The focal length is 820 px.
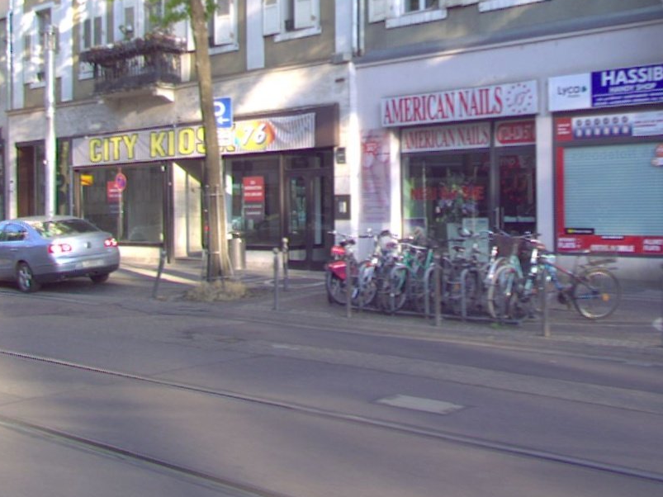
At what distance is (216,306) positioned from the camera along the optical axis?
1383cm

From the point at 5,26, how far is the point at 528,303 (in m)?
22.8

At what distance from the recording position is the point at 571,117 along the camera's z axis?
14.2 metres

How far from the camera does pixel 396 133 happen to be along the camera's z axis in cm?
1710

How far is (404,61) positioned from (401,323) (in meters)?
7.03

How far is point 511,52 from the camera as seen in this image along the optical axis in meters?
14.9

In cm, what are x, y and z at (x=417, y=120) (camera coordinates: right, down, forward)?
(174, -250, 1628)

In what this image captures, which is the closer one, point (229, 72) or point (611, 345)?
point (611, 345)

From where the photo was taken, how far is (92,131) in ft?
78.5

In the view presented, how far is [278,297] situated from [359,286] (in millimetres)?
2832

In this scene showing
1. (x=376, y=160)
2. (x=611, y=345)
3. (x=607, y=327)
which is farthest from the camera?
(x=376, y=160)

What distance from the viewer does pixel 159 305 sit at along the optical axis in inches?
562

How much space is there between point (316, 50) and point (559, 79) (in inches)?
243

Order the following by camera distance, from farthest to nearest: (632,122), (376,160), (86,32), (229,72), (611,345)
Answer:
(86,32) → (229,72) → (376,160) → (632,122) → (611,345)

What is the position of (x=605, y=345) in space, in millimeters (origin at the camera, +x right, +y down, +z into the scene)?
(3105, 1061, 9189)

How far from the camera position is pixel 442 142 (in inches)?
646

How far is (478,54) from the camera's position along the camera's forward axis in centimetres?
1545

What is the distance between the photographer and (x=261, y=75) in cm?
1914

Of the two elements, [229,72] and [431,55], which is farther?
[229,72]

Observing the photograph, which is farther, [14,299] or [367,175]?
[367,175]

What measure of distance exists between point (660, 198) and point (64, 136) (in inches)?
702

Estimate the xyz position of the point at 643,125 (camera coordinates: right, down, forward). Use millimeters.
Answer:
(5203, -1993, 13325)

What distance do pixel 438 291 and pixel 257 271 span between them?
30.0 ft
